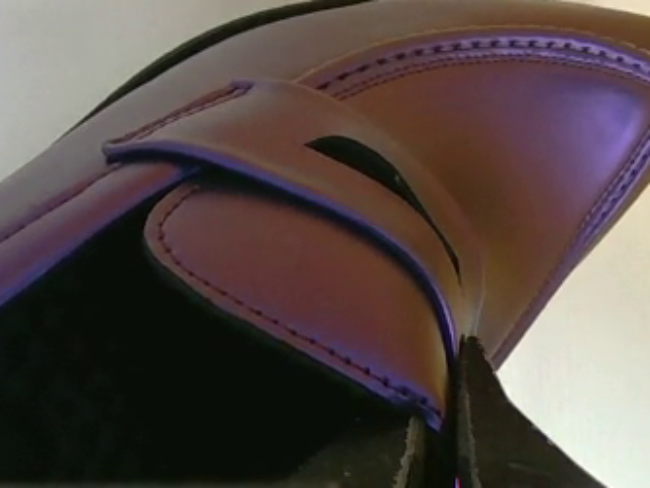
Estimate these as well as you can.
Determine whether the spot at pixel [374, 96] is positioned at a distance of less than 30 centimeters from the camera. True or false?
True
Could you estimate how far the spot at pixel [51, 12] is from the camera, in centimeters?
~26.5 centimeters
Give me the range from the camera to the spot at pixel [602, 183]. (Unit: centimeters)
~18.5 centimeters
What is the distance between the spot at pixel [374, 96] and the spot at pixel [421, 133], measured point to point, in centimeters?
~1.3 centimeters
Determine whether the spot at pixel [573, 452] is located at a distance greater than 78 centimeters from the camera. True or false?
False
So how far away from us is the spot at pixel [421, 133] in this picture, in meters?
~0.167 meters
